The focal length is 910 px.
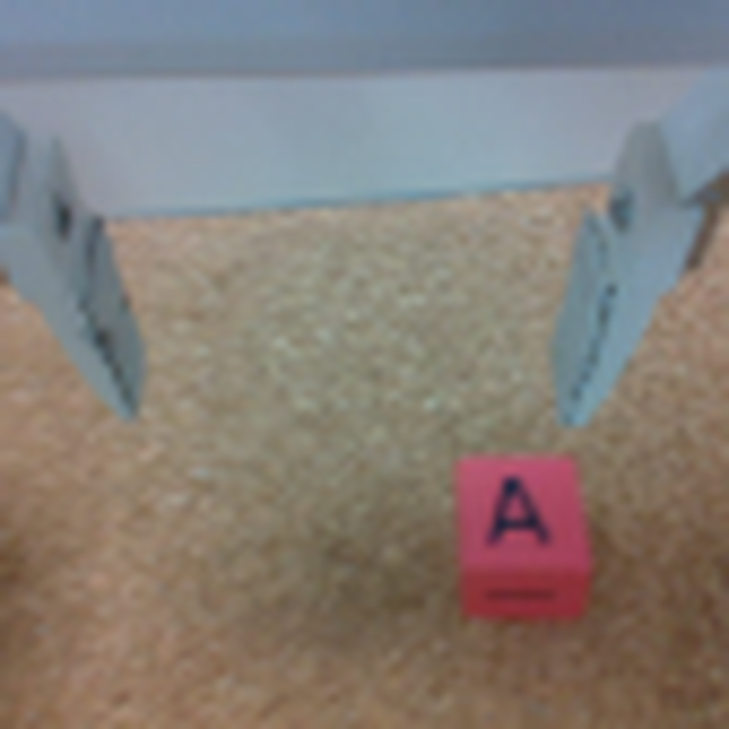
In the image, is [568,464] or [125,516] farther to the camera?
[125,516]

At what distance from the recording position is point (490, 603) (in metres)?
0.261

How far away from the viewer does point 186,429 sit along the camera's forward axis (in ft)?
1.057

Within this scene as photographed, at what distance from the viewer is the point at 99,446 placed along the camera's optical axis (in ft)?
1.051

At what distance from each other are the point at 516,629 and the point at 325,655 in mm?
56

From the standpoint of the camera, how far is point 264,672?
0.878 feet

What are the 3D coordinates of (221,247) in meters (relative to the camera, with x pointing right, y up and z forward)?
(-0.062, 0.049, 0.376)

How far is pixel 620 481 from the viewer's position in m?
0.295

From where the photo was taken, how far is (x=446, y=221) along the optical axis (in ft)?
1.224

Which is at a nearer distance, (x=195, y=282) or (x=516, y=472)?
(x=516, y=472)

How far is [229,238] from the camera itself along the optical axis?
1.242ft

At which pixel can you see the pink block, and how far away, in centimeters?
(516, 533), 24.9 centimeters

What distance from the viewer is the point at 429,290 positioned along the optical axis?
35.2cm

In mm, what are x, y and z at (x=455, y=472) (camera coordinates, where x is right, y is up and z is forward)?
(27, -36, 302)

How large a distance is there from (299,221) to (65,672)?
0.195 m

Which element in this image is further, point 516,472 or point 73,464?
point 73,464

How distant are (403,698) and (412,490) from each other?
0.067m

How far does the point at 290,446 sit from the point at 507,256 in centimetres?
11.7
